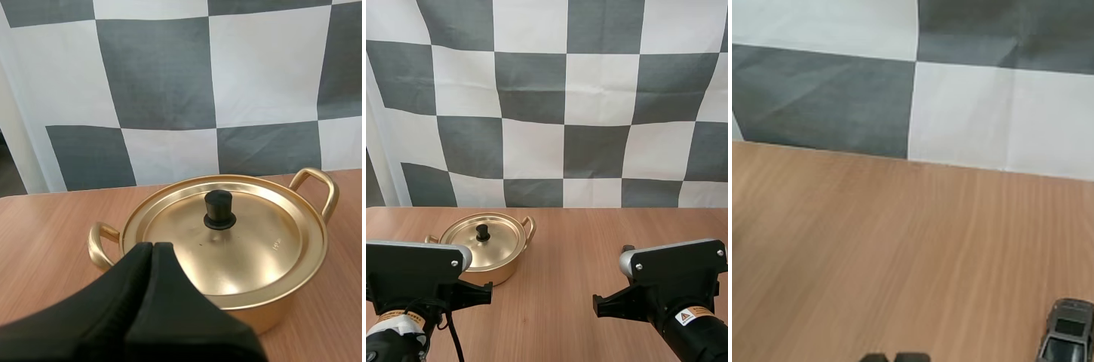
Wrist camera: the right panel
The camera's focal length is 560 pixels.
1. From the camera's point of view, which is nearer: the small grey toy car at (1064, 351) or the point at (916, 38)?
small grey toy car at (1064, 351)
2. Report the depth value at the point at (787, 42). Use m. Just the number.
0.466
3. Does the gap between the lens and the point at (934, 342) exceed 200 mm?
yes
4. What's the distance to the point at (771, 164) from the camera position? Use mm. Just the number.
454
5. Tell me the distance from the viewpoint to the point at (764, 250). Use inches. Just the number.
14.1
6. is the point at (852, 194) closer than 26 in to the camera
yes
